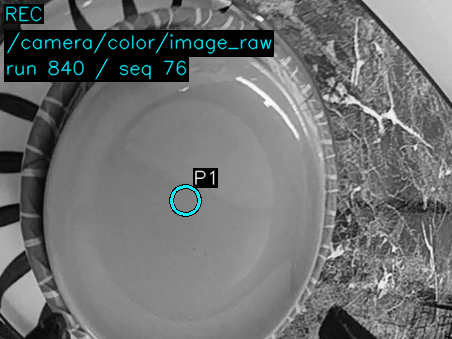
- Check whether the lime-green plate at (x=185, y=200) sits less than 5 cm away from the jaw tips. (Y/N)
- N
